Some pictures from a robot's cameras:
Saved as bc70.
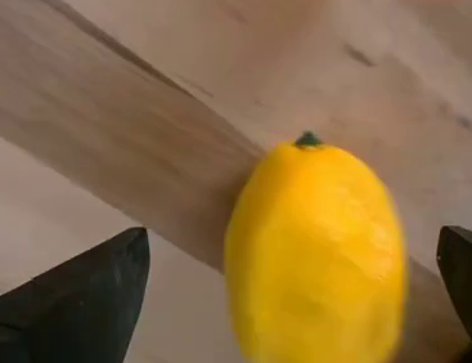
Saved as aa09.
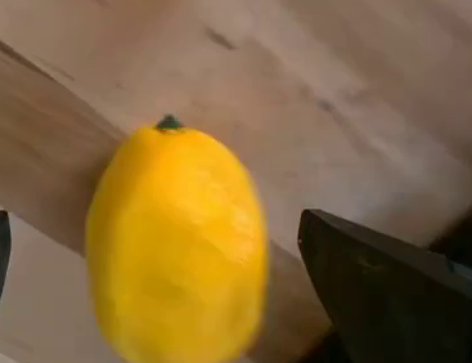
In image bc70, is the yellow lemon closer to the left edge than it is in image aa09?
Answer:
no
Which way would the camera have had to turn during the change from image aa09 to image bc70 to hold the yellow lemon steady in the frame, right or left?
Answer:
right
